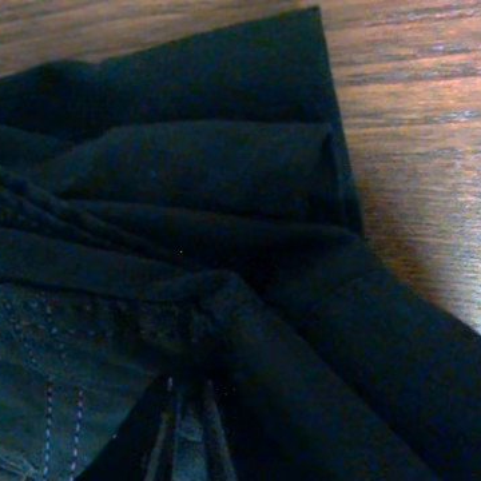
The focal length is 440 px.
By how much, and which way, is the black garment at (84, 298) off to the side of the gripper (cm)?
About 2.6 cm to the left.
If the gripper moves 1 cm in the direction it points, is it still short of the black garment, or not? Return a boolean.
True
From the camera's perspective on the wrist, up or down to point at the black garment?
Up.
